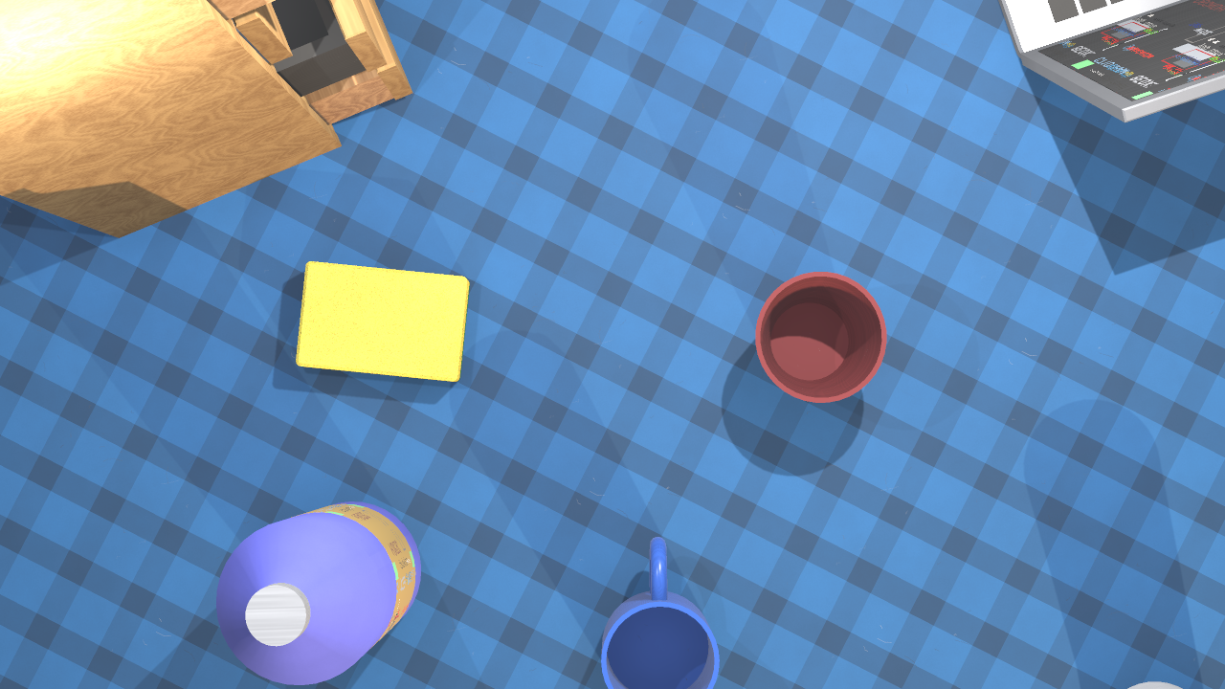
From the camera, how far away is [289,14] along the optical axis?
1244mm

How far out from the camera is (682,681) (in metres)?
1.358

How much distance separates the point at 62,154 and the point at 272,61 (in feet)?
0.394

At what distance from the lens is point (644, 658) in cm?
135.9

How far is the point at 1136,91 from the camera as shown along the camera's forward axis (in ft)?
3.943

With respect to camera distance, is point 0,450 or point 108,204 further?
point 0,450

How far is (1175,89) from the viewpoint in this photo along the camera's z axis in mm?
1183

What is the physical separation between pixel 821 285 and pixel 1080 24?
24.4 centimetres

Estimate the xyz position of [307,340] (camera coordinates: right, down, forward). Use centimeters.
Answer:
(-19.1, -0.3, 133.9)

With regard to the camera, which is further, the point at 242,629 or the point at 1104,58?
the point at 1104,58

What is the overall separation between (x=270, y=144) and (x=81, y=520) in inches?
11.23

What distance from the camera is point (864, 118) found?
137.4cm

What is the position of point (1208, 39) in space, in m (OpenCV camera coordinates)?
(0.350, -0.179, 1.256)

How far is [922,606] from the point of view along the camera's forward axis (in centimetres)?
136.4

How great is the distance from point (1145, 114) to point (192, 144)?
0.526 m

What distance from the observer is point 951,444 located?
1.367 metres

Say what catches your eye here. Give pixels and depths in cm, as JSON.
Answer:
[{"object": "sponge", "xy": [383, 322], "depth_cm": 134.0}, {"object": "cup", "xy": [820, 337], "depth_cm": 136.5}]

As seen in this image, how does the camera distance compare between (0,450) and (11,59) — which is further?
(0,450)
